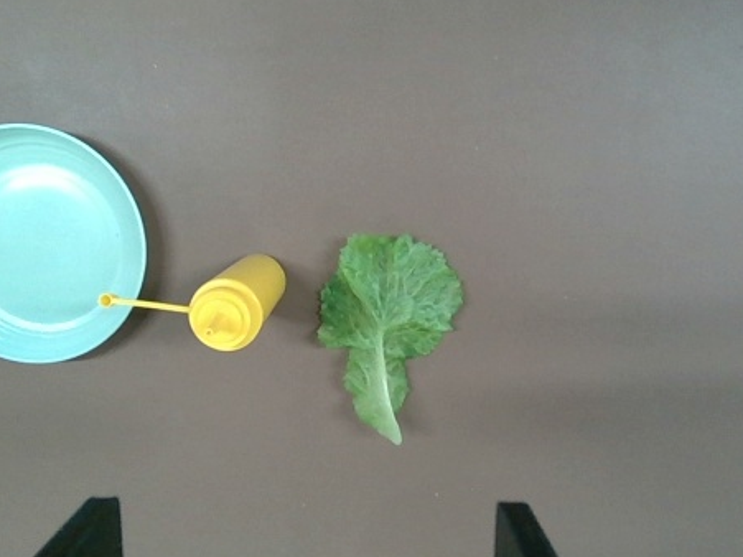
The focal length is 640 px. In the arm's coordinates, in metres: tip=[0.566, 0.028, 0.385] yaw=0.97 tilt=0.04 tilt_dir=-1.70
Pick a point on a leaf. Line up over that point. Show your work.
Leaf: pixel (389, 307)
Spot straight below the gripper: (355, 296)
Gap right in the picture ≈ 0.028 m
Gap up in the picture ≈ -0.009 m
Picture right, in the arm's axes = (cos(yaw), sin(yaw)) = (cos(0.97), sin(0.97)) = (0.565, 0.825)
Picture up, in the arm's axes = (-sin(yaw), cos(yaw)) = (-0.825, 0.565)
Move = gap right × picture right + gap up × picture up = 0.028 × (0.565, 0.825) + (-0.009) × (-0.825, 0.565) = (0.023, 0.018) m
New position = tip + move = (0.566, 0.028) + (0.023, 0.018) = (0.589, 0.046) m
Distance to move = √(0.023² + 0.018²) = 0.029 m
Lined up before moving (within 0.02 m)? 0.029 ≥ 0.02, so no
